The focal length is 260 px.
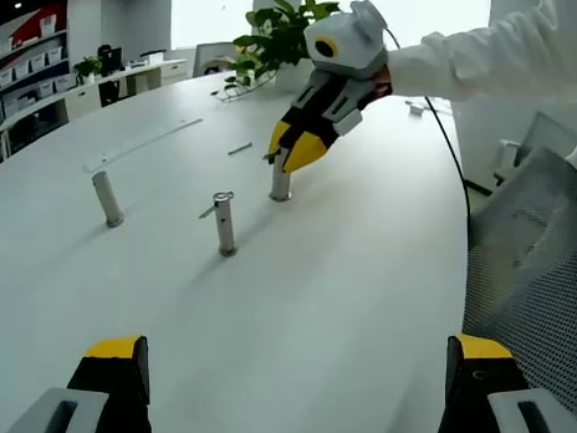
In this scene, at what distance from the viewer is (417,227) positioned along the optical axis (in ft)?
0.975

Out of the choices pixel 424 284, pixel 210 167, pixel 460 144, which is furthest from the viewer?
pixel 460 144

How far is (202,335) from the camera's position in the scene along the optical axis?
0.586 feet

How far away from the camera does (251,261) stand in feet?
0.792

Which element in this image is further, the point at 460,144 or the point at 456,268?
the point at 460,144

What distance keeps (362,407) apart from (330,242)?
165 millimetres

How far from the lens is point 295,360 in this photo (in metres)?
0.169

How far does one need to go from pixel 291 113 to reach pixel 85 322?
29.9cm

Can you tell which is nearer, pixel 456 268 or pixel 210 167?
pixel 456 268

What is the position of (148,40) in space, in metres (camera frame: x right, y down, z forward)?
(-2.485, -3.138, 3.400)

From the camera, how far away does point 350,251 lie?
10.18 inches

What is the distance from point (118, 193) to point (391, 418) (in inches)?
15.95

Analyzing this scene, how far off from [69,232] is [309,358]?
0.321 metres

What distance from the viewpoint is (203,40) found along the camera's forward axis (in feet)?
9.629

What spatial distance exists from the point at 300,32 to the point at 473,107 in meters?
1.879

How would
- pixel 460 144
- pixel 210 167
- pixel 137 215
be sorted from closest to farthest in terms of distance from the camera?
pixel 137 215 → pixel 210 167 → pixel 460 144

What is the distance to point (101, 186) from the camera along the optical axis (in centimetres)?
23.6

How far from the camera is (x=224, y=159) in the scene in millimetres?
402

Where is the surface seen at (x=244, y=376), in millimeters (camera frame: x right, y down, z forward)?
(-31, 110, 156)

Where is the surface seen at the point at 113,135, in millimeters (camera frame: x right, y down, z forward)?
(-425, -201, 515)

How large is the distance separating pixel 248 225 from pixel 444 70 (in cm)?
29.5

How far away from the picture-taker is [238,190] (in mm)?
333
